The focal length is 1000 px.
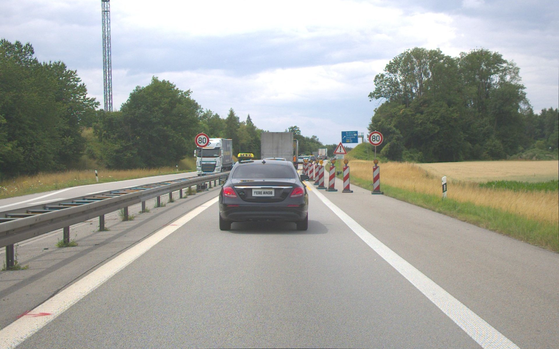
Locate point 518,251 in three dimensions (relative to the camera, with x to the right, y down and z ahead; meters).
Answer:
(3.84, 1.27, 15.88)

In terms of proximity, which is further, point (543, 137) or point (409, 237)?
point (409, 237)

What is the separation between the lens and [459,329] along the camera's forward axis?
28.5 feet

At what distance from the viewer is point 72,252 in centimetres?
1611

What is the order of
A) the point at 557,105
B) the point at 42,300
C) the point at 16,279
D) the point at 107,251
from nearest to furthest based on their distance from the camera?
the point at 42,300, the point at 16,279, the point at 107,251, the point at 557,105

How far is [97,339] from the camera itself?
27.2 ft

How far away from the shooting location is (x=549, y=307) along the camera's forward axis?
10000mm

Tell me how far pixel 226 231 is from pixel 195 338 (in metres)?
11.7

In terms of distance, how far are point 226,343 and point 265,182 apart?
11.0m

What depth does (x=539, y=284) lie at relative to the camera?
1182 centimetres

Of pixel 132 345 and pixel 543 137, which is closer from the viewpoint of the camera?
pixel 132 345

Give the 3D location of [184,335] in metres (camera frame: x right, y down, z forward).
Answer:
(-0.78, 1.37, 8.37)

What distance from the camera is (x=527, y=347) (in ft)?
25.9

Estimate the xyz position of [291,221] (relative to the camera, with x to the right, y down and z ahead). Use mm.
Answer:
(270, 967, 19156)

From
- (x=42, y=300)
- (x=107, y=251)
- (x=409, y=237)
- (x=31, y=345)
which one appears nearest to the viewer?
(x=31, y=345)

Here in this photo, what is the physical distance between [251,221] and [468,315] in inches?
391

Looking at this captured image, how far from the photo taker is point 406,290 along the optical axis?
11.4 meters

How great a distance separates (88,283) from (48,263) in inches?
118

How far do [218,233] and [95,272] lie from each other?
6.69m

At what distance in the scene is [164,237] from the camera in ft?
60.1

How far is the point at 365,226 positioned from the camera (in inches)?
837

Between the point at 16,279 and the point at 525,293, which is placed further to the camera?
the point at 16,279

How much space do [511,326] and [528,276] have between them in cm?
392
